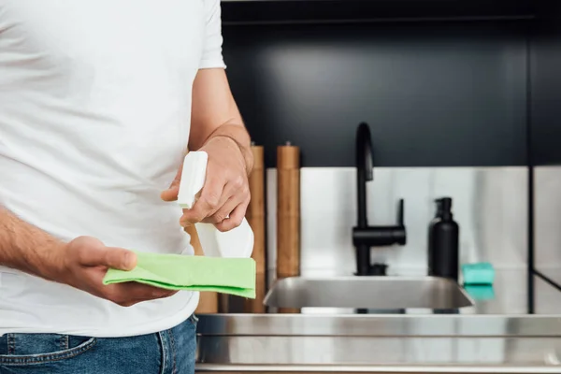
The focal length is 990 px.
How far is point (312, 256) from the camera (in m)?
2.274
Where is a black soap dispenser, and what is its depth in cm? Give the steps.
Position in the image: (444, 242)
Edge pixels: (444, 197), (444, 277)
Apparent size = 277 - 197 = 80 px
True size ≈ 17.3 cm
Distance = focal length × true size / apparent size = 990 × 17.3 / 80 = 214.1 cm
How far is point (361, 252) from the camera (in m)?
2.189
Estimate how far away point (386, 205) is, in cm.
225.8
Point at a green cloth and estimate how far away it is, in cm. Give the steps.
Position in the image: (191, 274)
Edge pixels: (108, 270), (254, 276)
Apparent size = √((254 - 108)² + (276 - 270)²) = 146 px
True size ≈ 18.8 cm
Distance = focal length × true size / apparent size = 990 × 18.8 / 146 = 127.5 cm
